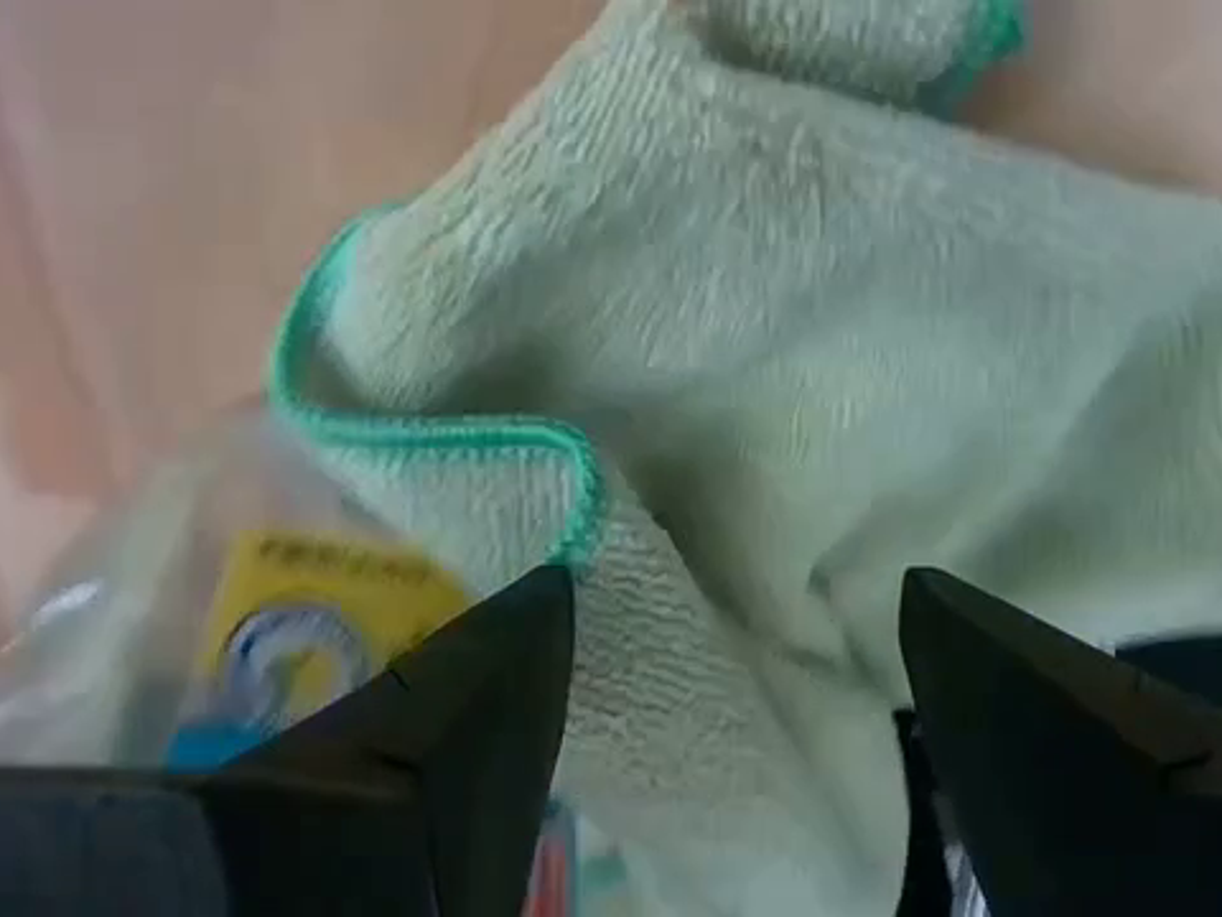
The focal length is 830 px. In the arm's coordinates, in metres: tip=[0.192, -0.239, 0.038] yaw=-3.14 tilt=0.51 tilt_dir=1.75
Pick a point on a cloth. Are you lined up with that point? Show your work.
Cloth: pixel (889, 347)
Spot straight below the gripper: (715, 427)
Offset right in the picture ≈ 0.025 m
Offset up in the picture ≈ 0.016 m
Picture right, in the arm's axes = (cos(yaw), sin(yaw)) = (cos(-3.14), sin(-3.14)) = (-1.000, -0.002)
Picture up, in the arm's axes = (-sin(yaw), cos(yaw)) = (0.002, -1.000)
Move = offset right × picture right + offset up × picture up = 0.025 × (-1.000, -0.002) + 0.016 × (0.002, -1.000) = (-0.025, -0.016) m
Goal = tip + move = (0.192, -0.239) + (-0.025, -0.016) = (0.167, -0.255) m
Length of the move = √((-0.025)² + (-0.016)²) = 0.030 m
Lined up (within 0.02 m)? 0.030 ≥ 0.02, so no
